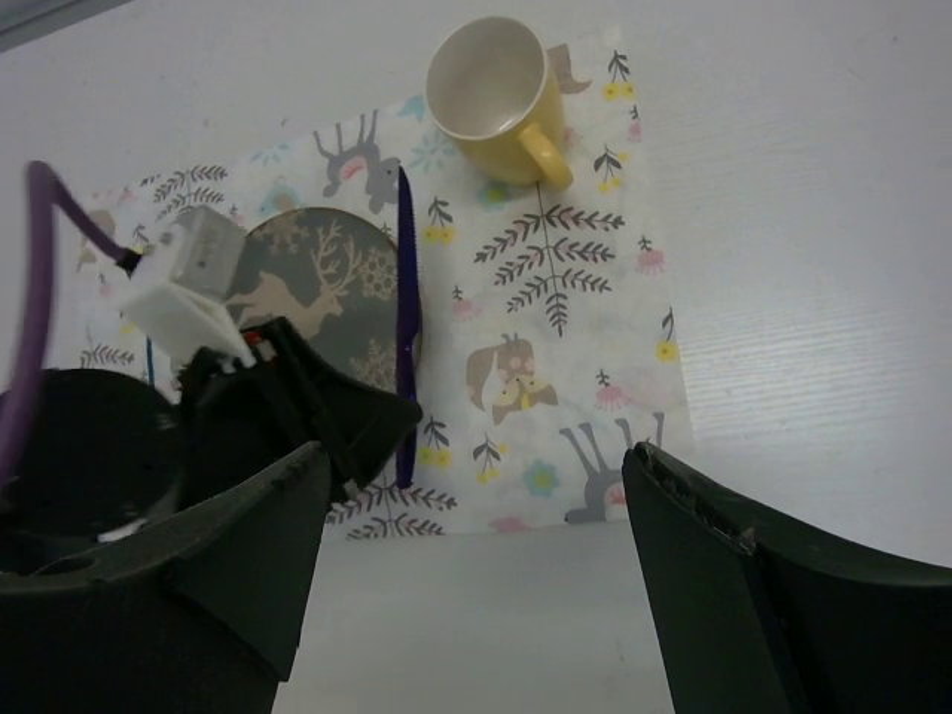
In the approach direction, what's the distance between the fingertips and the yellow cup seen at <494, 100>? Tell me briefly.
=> 12.9 inches in the pointing direction.
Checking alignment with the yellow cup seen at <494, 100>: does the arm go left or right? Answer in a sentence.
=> For the yellow cup seen at <494, 100>, it's right.
